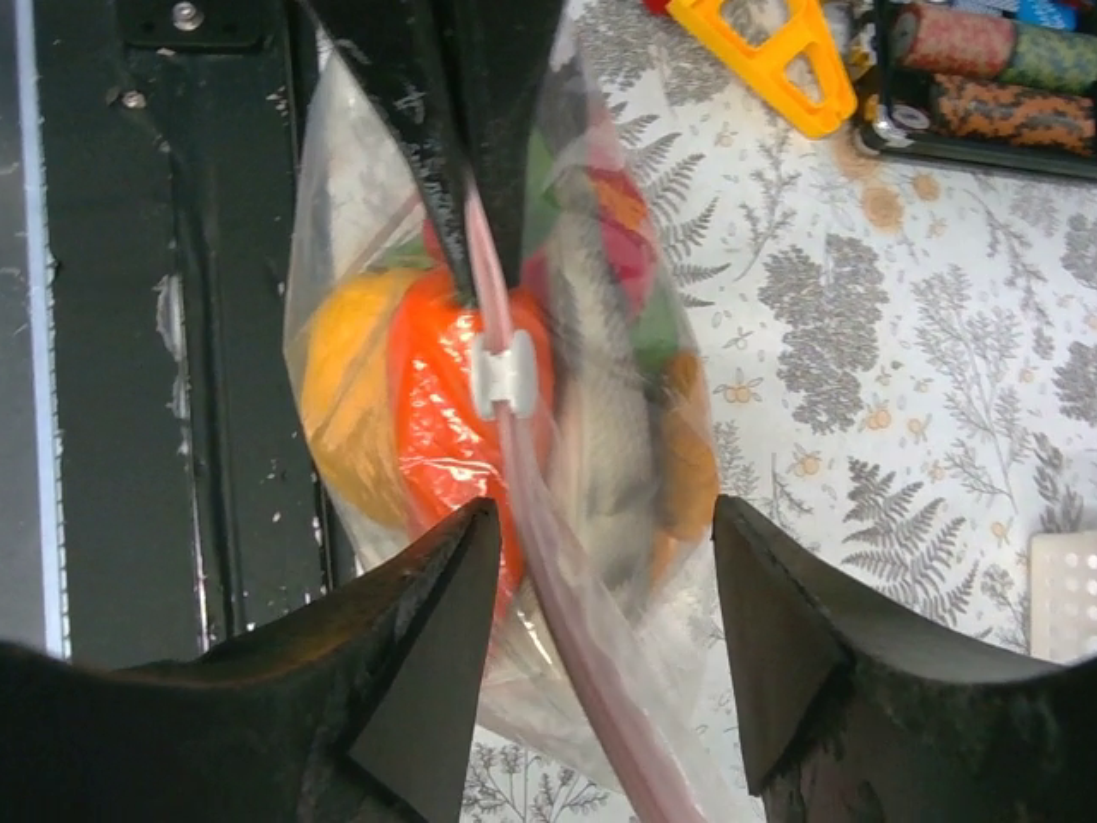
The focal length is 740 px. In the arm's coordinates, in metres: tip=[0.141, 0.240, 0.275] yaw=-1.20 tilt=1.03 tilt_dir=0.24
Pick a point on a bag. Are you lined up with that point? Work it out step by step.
Bag: at (396, 376)
Spot straight below the gripper: (504, 522)
Offset right in the image ~ -0.045 m
Offset up in the image ~ 0.034 m
Image right, in the arm's axes = (cos(yaw), sin(yaw)) = (cos(-1.20), sin(-1.20)) = (0.362, -0.932)
Image up, in the arm's axes = (-sin(yaw), cos(yaw)) = (0.932, 0.362)
Move = offset right * image right + offset up * image up = -0.045 * (0.362, -0.932) + 0.034 * (0.932, 0.362) = (0.015, 0.054) m
New position = tip + move = (0.141, 0.240) + (0.015, 0.054) = (0.156, 0.294) m
Length of the move = sqrt(0.015**2 + 0.054**2) = 0.056 m
Lined up (within 0.02 m)? 0.056 >= 0.02, so no
